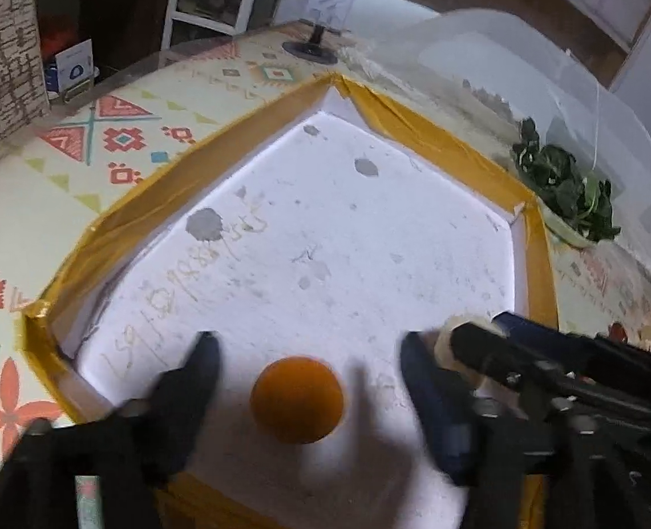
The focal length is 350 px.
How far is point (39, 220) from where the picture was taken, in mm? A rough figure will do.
147 mm or so.
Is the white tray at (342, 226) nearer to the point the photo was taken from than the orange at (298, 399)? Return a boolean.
False
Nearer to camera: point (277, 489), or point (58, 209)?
Closer: point (277, 489)
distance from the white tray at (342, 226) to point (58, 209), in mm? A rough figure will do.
Approximately 177 mm.
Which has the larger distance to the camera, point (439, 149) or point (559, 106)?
Farther: point (559, 106)
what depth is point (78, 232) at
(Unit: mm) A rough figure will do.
Estimated at 155 mm.
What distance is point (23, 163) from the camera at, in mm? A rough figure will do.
Roughly 161 mm.
